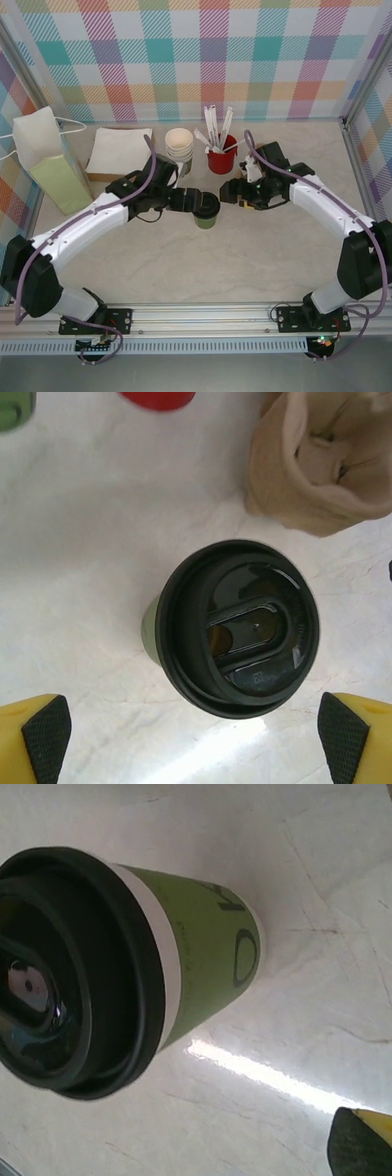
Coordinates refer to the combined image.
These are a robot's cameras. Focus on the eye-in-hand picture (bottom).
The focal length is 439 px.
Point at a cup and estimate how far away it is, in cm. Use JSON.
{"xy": [90, 988], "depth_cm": 12.3}
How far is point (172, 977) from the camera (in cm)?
13.6
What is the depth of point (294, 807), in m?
0.205
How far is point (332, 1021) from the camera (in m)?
0.209
